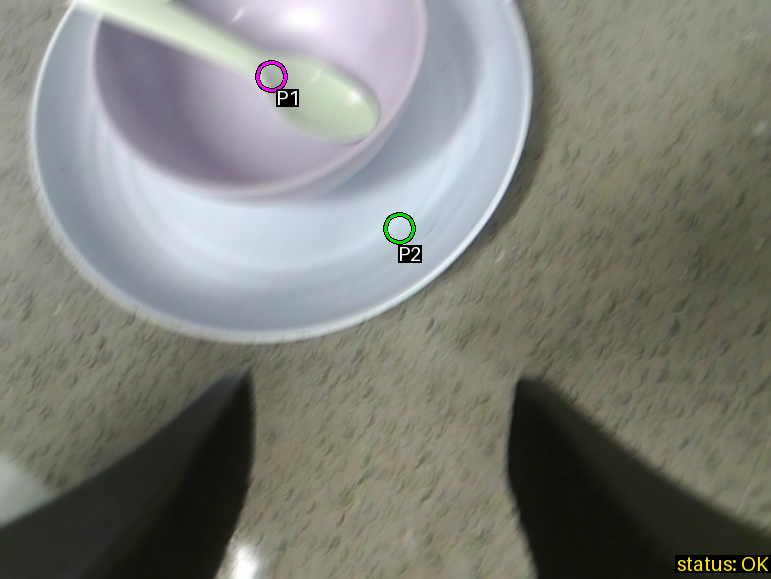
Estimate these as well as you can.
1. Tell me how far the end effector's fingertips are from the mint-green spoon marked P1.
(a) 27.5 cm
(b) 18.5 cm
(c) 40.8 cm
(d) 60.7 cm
b
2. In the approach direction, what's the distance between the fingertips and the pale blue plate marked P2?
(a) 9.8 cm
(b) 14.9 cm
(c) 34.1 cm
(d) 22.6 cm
b
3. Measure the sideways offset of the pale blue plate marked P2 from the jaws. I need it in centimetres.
0.8 cm to the right
